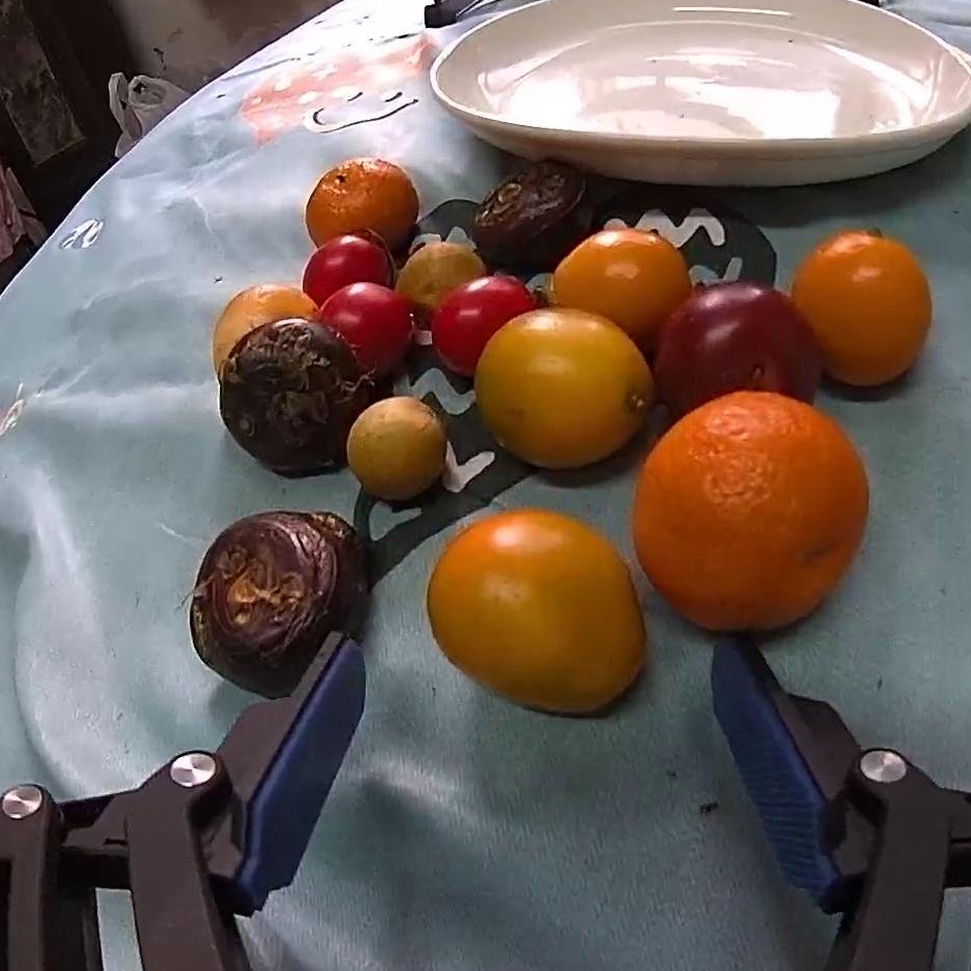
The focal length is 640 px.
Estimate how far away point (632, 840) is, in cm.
10.5
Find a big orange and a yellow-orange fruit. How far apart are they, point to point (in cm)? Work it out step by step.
Big orange: at (750, 513), depth ≈ 10.2 cm
Yellow-orange fruit: at (538, 606), depth ≈ 10.8 cm
Gap across the image ≈ 3.9 cm
Depth gap = 10.8 − 10.2 = 0.6 cm
Distance = √(gap across the image² + depth gap²) = √(3.9² + 0.6²) = 3.9 cm
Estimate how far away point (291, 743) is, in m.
0.082
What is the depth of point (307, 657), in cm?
12.5
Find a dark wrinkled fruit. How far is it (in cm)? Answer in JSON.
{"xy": [275, 601], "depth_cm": 12.6}
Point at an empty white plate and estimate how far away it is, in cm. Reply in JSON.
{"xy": [703, 74], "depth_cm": 26.5}
